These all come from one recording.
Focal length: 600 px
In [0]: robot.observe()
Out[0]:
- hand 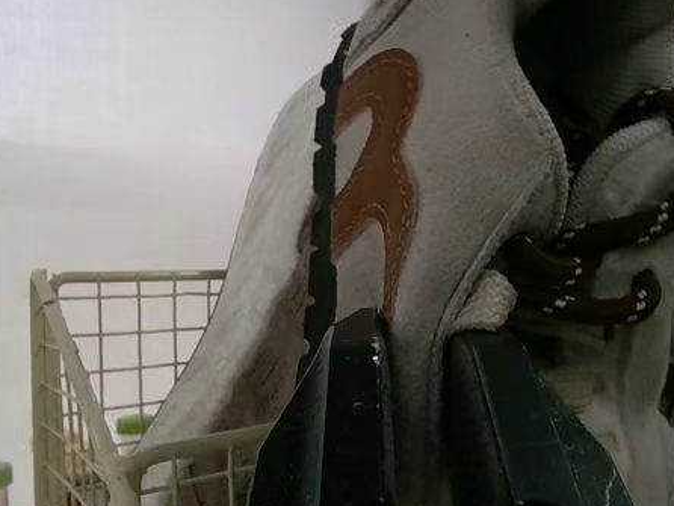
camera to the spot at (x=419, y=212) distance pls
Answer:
The spot at (x=419, y=212) sits about 9 centimeters away.
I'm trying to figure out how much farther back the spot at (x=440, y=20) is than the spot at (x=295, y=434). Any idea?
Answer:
3 centimeters, approximately.
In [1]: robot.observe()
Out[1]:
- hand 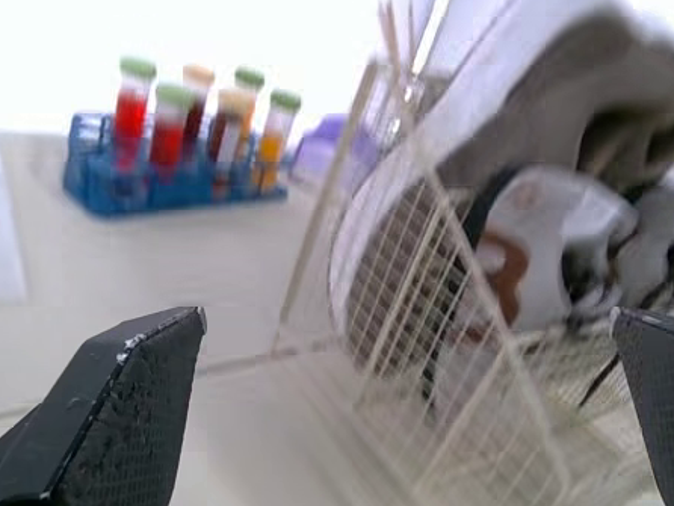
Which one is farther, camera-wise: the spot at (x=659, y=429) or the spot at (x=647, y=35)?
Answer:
The spot at (x=647, y=35) is more distant.
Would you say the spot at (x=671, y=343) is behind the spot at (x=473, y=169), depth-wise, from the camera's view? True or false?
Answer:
false
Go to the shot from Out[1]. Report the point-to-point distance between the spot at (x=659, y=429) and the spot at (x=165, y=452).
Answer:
Around 7 centimeters.
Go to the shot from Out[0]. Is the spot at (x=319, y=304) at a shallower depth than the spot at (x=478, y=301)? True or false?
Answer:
false
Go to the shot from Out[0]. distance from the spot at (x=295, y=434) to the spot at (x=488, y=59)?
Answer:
Straight line: 6 centimeters.
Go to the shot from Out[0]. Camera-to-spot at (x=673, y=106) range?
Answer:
It's 9 centimeters away.
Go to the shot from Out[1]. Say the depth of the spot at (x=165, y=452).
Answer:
I'd estimate 8 centimeters.
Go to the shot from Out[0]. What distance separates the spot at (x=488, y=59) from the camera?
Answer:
9 centimeters from the camera.
